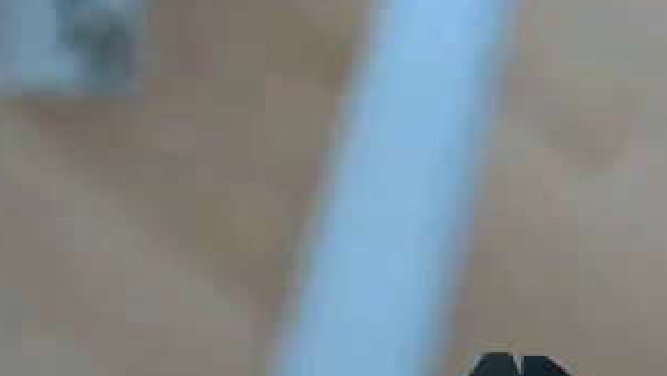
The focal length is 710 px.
the surface at (222, 359) to the plain white rail at (394, 196) straight line = 8.4 centimetres
lens-to-plain white rail at (394, 196) distance = 26.2 centimetres
distance from the surface at (133, 127) to the surface at (626, 48) = 20.2 centimetres
the surface at (461, 161) camera range = 26.9 centimetres
the surface at (209, 68) depth (from camera) = 27.9 centimetres
